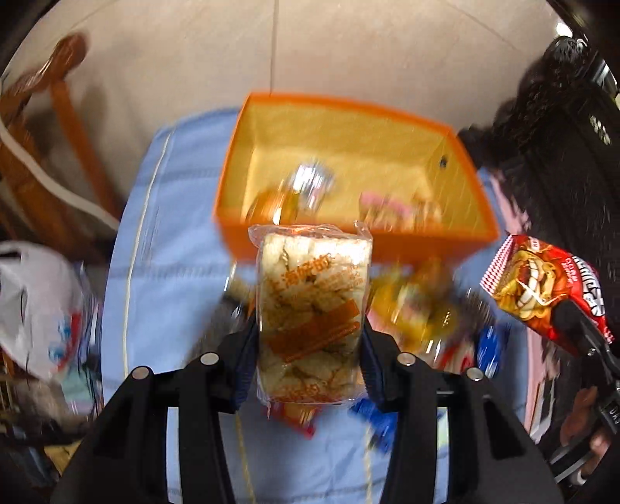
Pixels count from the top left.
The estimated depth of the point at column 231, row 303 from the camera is 255 millimetres.
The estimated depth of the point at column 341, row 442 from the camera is 223 millimetres.
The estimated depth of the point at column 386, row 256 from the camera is 267 millimetres.
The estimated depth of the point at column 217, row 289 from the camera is 281 millimetres.
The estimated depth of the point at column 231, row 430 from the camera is 216 millimetres.
